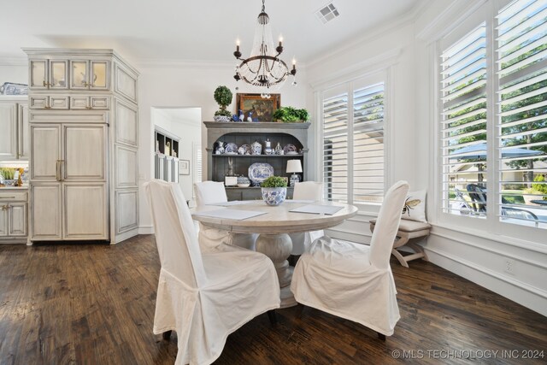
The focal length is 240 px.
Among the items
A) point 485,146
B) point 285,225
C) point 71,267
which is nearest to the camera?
point 285,225

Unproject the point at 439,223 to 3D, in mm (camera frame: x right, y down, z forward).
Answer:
(1875, 463, 2691)

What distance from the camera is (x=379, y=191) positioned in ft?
11.2

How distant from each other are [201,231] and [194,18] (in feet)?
8.85

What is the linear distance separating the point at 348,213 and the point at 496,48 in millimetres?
2001

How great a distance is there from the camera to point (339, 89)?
12.5 feet

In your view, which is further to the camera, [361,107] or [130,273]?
[361,107]

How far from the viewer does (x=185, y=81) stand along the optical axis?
4.21 meters

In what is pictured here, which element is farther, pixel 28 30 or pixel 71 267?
pixel 28 30

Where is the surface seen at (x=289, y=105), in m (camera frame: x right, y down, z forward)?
(0.28, -1.37, 4.25)

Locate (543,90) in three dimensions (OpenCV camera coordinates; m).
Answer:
(1.91, -0.65, 1.69)

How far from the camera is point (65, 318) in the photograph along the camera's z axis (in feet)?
5.53

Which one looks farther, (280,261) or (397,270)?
(397,270)

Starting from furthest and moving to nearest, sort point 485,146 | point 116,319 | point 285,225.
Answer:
1. point 485,146
2. point 116,319
3. point 285,225

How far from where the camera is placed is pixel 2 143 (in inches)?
148

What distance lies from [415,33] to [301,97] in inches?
72.9

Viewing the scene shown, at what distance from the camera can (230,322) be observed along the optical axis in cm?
125

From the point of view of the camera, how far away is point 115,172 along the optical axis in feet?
12.0

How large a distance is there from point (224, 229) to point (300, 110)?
9.72ft

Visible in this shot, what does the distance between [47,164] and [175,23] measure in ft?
9.04

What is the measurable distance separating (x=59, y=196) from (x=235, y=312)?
12.3 feet

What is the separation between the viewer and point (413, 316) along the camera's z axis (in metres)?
1.66

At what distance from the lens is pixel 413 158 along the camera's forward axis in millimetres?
3066
